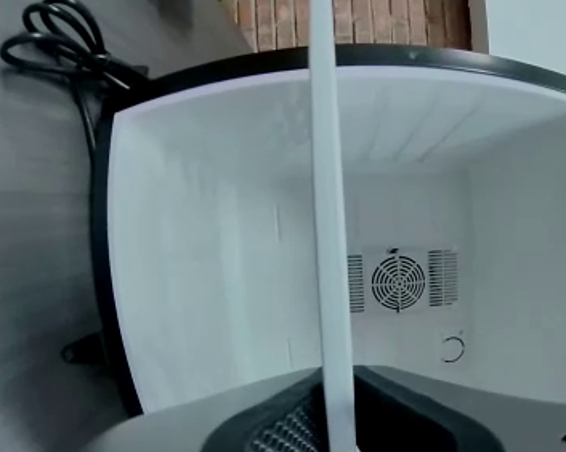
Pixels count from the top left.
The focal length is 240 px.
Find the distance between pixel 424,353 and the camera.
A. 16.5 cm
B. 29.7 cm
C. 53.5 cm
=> B
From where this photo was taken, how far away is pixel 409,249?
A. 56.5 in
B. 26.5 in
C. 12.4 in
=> C
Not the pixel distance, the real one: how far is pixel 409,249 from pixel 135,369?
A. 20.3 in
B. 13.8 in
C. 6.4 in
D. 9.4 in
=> B
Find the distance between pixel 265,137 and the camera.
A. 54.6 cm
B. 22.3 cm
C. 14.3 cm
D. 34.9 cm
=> B
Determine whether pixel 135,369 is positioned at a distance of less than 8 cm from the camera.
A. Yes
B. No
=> B
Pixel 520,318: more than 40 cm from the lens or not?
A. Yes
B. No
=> B
